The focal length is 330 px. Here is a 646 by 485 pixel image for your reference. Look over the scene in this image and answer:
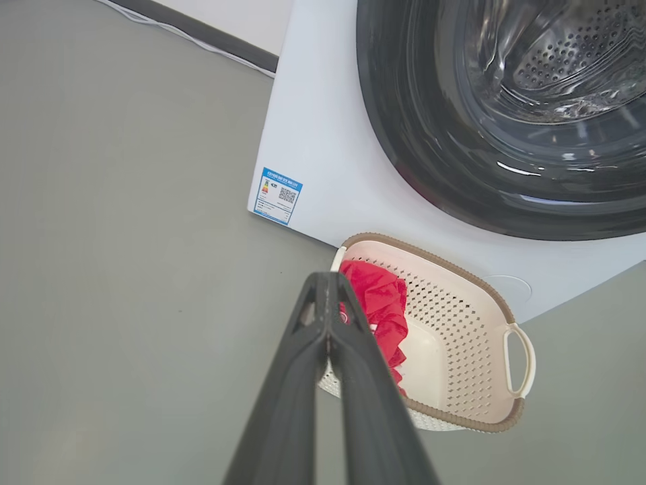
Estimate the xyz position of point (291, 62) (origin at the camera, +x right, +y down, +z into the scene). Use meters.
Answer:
(-0.039, -0.223, 0.402)

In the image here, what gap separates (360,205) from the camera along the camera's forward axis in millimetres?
552

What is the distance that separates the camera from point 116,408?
0.422m

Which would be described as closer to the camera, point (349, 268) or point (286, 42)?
point (286, 42)

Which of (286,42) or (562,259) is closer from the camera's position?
(286,42)

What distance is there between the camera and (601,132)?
0.390m

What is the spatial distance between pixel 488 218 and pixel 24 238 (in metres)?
0.701

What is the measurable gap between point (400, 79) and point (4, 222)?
0.623 metres

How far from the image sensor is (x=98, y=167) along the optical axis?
0.613m

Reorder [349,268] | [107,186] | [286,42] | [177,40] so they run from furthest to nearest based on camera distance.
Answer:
[177,40]
[107,186]
[349,268]
[286,42]

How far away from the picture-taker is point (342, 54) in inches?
14.84

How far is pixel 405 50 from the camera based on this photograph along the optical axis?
0.346 meters

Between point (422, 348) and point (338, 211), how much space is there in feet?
0.958

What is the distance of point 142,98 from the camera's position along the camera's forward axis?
748 millimetres

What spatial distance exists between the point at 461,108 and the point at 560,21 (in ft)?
0.431

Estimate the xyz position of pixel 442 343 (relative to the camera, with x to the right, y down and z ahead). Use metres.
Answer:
(0.220, 0.187, 0.605)

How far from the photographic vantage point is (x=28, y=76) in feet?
2.242

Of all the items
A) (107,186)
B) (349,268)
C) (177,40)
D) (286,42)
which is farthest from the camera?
(177,40)

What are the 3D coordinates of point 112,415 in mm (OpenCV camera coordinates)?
(-265, 218, 418)

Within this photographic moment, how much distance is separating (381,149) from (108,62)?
0.751 meters

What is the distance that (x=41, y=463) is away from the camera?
0.370m

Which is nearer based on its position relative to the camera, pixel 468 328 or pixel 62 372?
pixel 62 372

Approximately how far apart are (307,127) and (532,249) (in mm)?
409
